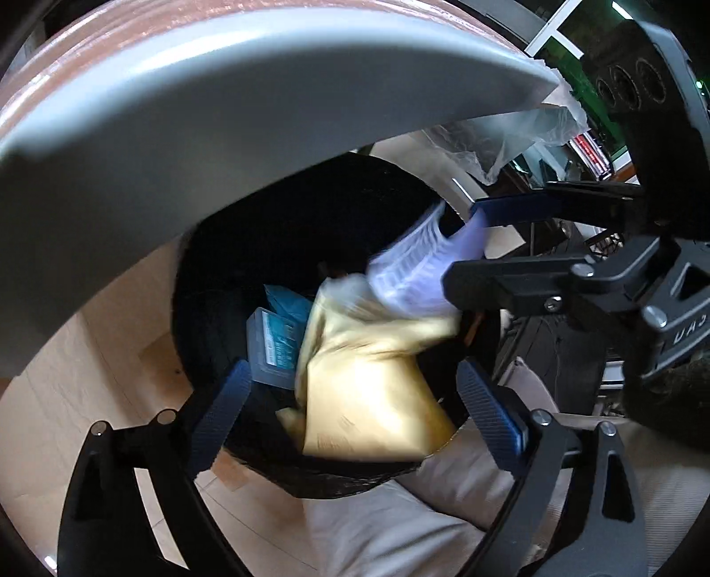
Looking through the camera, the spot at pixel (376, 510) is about 7.9 in away.
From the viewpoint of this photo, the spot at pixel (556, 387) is 30.9 in away.
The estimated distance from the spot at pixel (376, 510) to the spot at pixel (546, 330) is 38.3 in.
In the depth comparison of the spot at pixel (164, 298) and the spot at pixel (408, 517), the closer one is the spot at pixel (408, 517).
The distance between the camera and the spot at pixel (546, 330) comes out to 33.4 in.
